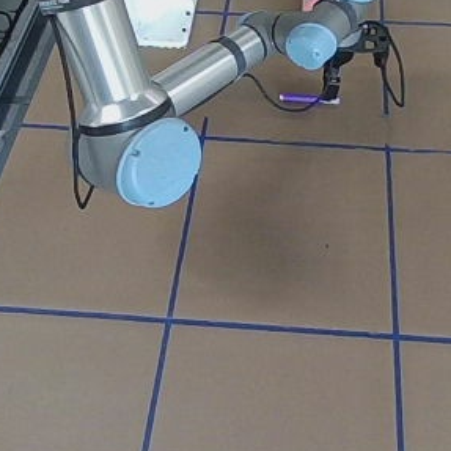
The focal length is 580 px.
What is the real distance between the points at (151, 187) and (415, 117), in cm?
75.0
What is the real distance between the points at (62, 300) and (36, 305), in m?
0.044
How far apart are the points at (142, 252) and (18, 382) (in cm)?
29.4
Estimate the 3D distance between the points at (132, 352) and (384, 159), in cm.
61.9
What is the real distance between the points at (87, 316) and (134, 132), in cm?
48.4
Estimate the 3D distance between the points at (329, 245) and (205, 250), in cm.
23.6
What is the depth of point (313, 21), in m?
0.955
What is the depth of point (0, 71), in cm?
235.5
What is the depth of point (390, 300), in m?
1.044
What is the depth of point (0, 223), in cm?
113.1
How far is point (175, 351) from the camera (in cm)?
99.3
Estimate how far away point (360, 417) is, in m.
0.934
